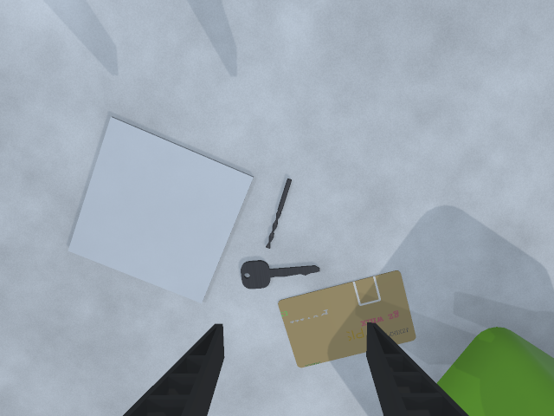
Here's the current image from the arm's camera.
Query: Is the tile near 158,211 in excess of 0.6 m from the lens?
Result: No.
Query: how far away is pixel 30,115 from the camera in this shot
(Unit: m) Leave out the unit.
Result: 0.271
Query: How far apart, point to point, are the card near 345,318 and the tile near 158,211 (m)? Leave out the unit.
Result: 0.145
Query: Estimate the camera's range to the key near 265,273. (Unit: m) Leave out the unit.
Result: 0.284
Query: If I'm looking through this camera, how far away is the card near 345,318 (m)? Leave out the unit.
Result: 0.290
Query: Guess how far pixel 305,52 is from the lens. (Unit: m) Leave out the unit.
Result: 0.253
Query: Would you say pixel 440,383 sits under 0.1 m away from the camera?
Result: No.
